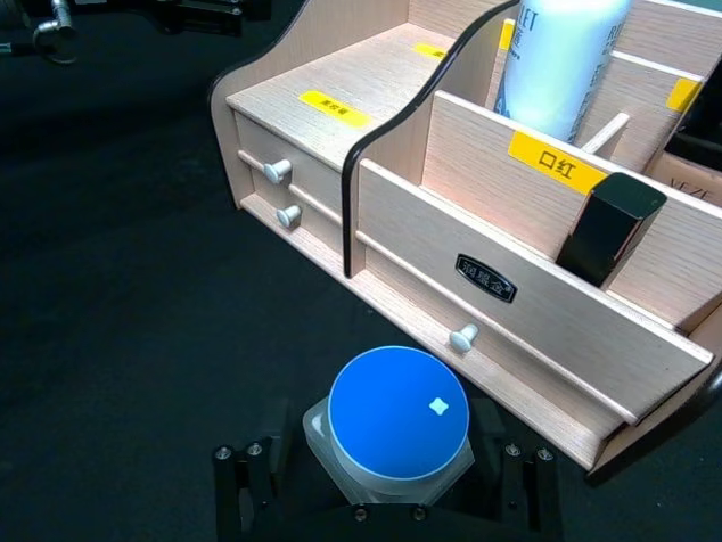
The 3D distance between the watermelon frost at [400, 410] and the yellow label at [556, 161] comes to 132 mm.
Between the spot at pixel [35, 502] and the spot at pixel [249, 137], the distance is 217 mm.
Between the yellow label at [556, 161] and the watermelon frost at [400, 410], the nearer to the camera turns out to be the watermelon frost.
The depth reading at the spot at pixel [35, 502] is 197 mm.
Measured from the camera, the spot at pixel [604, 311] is 161 mm away.
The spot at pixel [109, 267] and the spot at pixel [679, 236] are 312 mm apart.
